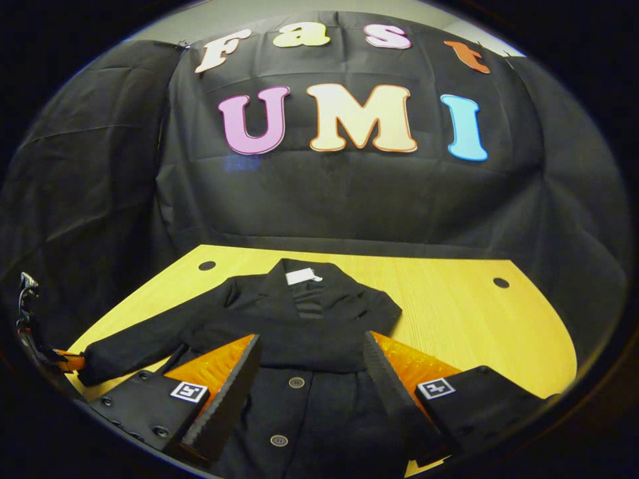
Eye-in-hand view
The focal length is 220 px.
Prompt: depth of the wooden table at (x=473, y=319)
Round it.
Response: 33 centimetres.

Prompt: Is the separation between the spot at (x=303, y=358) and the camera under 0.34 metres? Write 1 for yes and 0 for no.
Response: 1

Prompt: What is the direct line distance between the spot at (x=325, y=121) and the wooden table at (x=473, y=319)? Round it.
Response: 77 centimetres.

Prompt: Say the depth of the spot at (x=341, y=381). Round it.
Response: 23 centimetres.

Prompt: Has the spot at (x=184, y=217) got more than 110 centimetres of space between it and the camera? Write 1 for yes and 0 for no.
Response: 0

